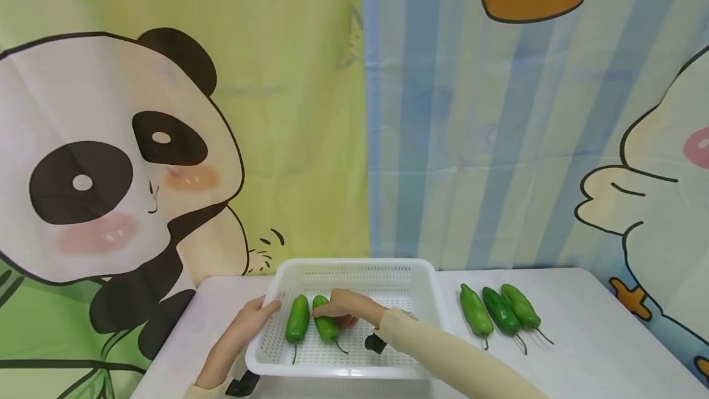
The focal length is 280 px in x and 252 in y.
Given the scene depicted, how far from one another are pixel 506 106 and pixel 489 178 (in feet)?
0.519

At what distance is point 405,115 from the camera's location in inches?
19.79

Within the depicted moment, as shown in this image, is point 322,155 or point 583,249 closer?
point 322,155

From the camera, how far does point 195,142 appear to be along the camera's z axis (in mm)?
556

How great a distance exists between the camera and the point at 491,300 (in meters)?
0.637

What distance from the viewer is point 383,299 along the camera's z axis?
674mm

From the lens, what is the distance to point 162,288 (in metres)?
0.574

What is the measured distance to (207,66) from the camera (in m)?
0.471

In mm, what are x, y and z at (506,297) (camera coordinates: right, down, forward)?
(343, 244, 648)

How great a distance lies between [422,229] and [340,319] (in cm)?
28.5

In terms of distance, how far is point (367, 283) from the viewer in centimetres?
67.5

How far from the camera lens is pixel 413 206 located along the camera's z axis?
0.615m

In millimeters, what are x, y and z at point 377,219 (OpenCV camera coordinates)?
(52, 50, 646)

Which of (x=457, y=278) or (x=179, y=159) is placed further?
(x=457, y=278)

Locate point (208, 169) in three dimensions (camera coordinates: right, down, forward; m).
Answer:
(-0.303, -0.069, 0.588)

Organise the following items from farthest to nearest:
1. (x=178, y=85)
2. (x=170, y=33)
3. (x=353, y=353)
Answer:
1. (x=353, y=353)
2. (x=178, y=85)
3. (x=170, y=33)

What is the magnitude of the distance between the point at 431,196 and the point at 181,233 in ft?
1.865

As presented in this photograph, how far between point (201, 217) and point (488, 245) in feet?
2.241

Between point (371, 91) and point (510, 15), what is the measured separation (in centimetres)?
24.0

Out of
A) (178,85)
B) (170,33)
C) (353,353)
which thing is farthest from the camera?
(353,353)

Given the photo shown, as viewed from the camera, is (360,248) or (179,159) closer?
(179,159)

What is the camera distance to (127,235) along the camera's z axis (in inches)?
18.45

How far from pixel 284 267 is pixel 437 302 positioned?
33.1cm
